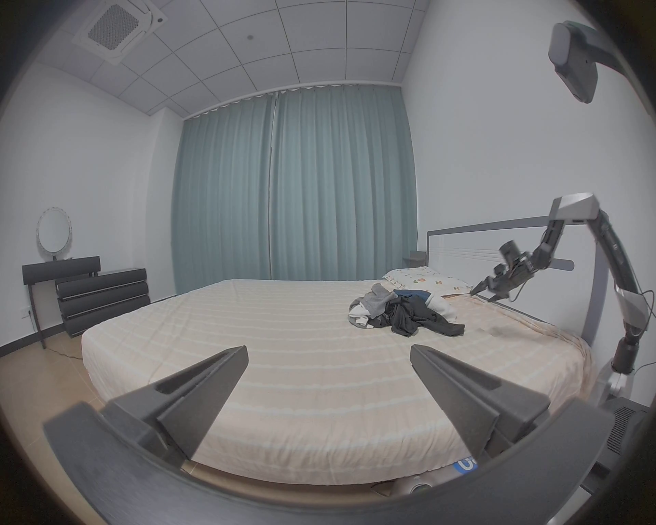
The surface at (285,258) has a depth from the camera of 2.0 meters.
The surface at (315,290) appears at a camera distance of 1.3 meters.
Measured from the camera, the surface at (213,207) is 2.0 meters away.
